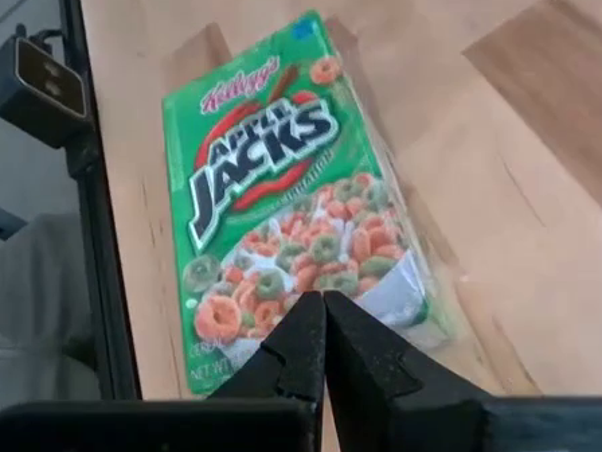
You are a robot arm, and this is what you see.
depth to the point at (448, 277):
15 cm
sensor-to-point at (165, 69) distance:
26 cm
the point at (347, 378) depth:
8 cm
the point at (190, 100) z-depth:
17 cm
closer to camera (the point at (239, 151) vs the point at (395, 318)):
The point at (395, 318)
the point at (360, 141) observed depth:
13 cm
